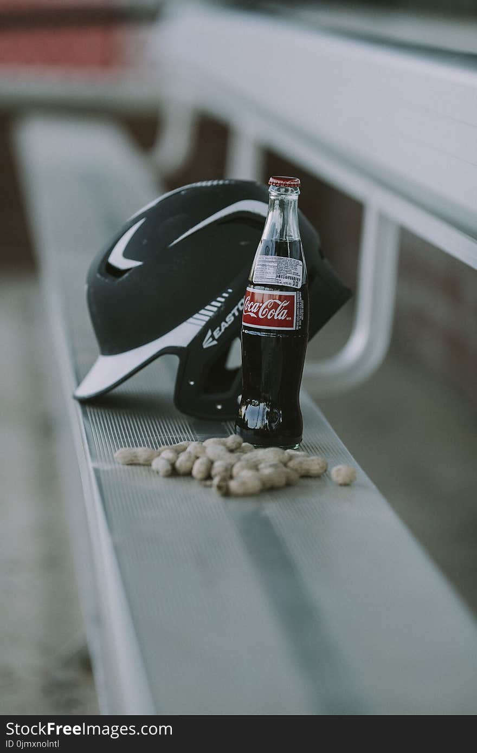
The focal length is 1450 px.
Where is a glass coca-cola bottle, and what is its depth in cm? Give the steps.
Pixel: (276, 326)
Edge pixels: (269, 444), (285, 177)
Size in the image = sqrt((285 - 269)^2 + (444 - 177)^2) = 267 px
Physical size ≈ 23.8 cm
Depth = focal length * physical size / size in the image = 1450 * 23.8 / 267 = 129.3 cm
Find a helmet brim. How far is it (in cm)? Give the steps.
Pixel: (130, 362)
Edge pixels: (73, 394), (197, 324)
Size in the image = sqrt((197 - 73)^2 + (394 - 324)^2) = 142 px
Physical size ≈ 13.9 cm
Depth = focal length * physical size / size in the image = 1450 * 13.9 / 142 = 141.9 cm
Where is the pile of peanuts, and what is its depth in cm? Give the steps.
Pixel: (234, 463)
Edge pixels: (115, 457), (354, 473)
Size in the image = sqrt((354 - 115)^2 + (473 - 457)^2) = 240 px
Physical size ≈ 21.0 cm
Depth = focal length * physical size / size in the image = 1450 * 21.0 / 240 = 126.9 cm
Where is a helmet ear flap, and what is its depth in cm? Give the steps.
Pixel: (208, 376)
Edge pixels: (202, 418), (216, 330)
Size in the image = sqrt((216 - 202)^2 + (418 - 330)^2) = 89 px
Physical size ≈ 8.6 cm
Depth = focal length * physical size / size in the image = 1450 * 8.6 / 89 = 140.1 cm
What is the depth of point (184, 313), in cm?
139.6
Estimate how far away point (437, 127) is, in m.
1.546
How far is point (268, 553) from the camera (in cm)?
115.2
